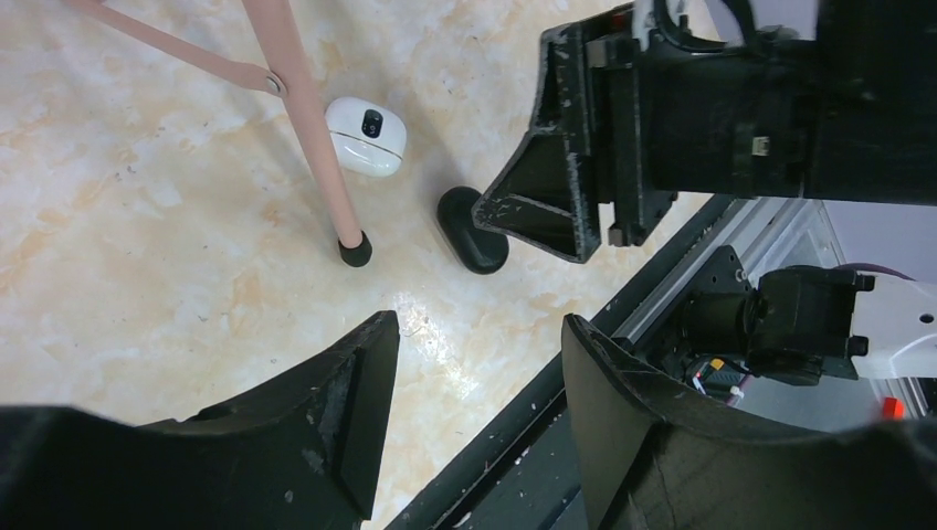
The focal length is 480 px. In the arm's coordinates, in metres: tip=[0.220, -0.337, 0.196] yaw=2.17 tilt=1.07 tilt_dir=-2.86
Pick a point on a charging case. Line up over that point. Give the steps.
Charging case: at (366, 127)
Going straight down, the gripper lands at: (335, 324)
Error right in the image ≈ 0.006 m
Error up in the image ≈ 0.123 m
Image right, in the arm's axes = (cos(yaw), sin(yaw)) = (cos(2.17), sin(2.17)) = (-0.564, 0.826)
Image up, in the arm's axes = (-sin(yaw), cos(yaw)) = (-0.826, -0.564)
Move = error right × image right + error up × image up = 0.006 × (-0.564, 0.826) + 0.123 × (-0.826, -0.564) = (-0.105, -0.064) m
New position = tip + move = (0.220, -0.337) + (-0.105, -0.064) = (0.115, -0.401) m
Distance to move = √((-0.105)² + (-0.064)²) = 0.123 m
Lined up to begin with (within 0.02 m)? 0.123 ≥ 0.02, so no
